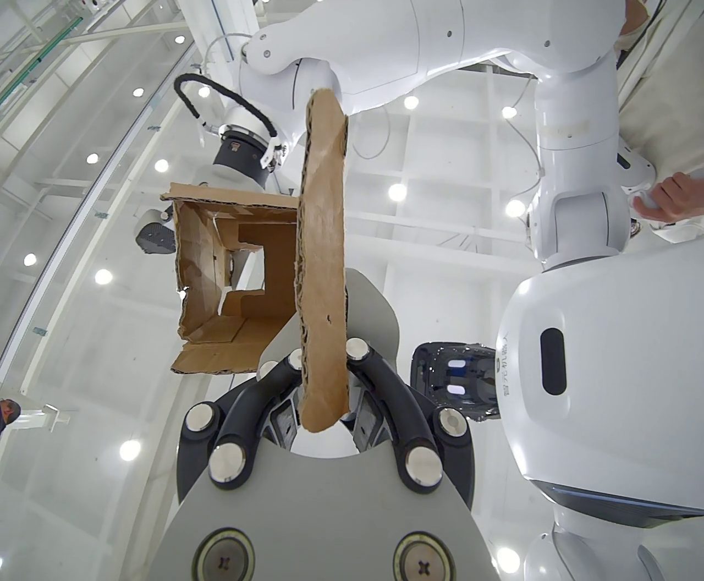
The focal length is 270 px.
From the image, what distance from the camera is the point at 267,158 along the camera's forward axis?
0.278 meters

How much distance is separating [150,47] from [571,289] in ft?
22.361

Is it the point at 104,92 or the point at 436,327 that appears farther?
the point at 104,92

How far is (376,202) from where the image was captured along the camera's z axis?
4.169 metres

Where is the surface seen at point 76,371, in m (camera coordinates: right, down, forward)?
(-3.569, 1.235, 3.548)

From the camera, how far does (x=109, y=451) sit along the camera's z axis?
10.765 feet

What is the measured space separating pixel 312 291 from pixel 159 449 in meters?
4.163

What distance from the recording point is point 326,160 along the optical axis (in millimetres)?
81

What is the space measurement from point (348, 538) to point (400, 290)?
3.839m

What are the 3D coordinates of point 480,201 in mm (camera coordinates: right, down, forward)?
(2325, -1299, 4091)

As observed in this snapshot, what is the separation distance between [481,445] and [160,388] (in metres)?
4.143

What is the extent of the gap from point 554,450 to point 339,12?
471mm

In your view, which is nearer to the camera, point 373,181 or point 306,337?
point 306,337

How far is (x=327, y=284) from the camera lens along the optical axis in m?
0.082

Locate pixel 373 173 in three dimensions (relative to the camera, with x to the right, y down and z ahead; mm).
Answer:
(619, -1772, 4242)

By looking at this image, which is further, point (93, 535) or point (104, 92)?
point (104, 92)

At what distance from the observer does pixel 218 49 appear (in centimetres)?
263.4

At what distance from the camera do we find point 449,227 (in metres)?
3.993

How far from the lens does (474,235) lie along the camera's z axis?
3969 millimetres

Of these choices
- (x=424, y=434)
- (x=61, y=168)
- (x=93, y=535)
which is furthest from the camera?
(x=61, y=168)

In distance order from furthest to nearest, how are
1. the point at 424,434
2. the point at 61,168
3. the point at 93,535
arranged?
the point at 61,168
the point at 93,535
the point at 424,434

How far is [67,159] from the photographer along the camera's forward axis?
4.096 meters
